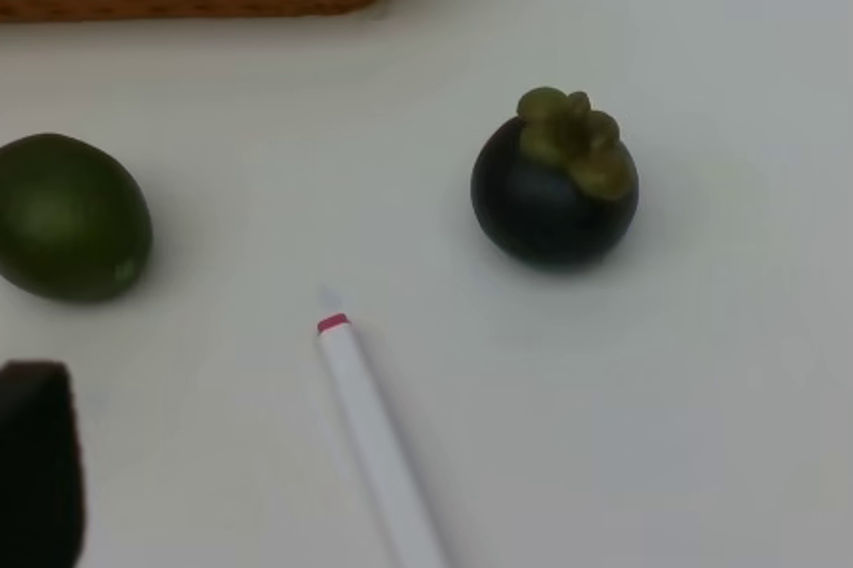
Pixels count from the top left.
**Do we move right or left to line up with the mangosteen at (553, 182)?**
right

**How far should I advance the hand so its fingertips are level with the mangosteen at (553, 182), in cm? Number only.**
26.5

